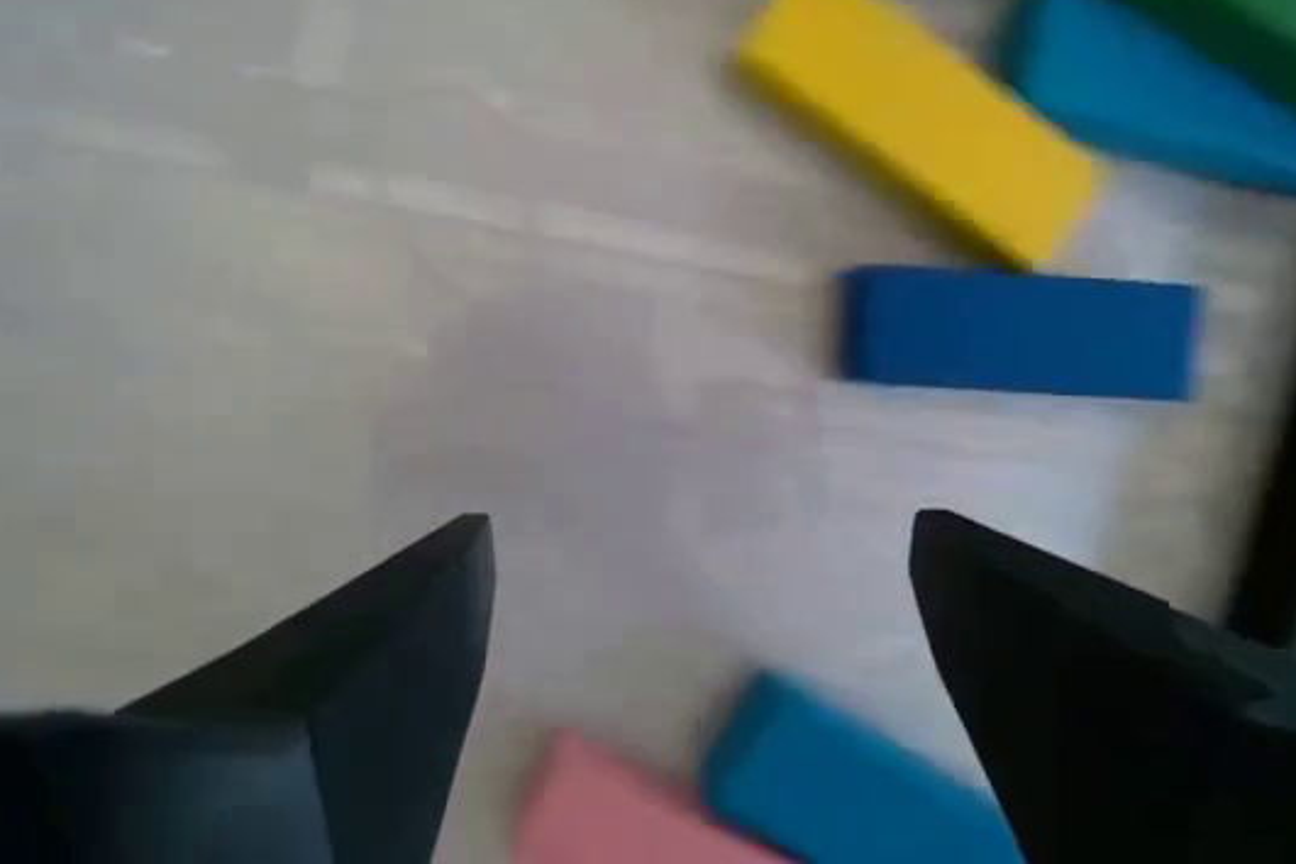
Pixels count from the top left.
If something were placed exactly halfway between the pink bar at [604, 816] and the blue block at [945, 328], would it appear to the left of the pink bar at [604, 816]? no
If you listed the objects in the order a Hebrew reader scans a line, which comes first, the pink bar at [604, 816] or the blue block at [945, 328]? the blue block
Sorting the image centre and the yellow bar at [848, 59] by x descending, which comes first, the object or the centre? the object
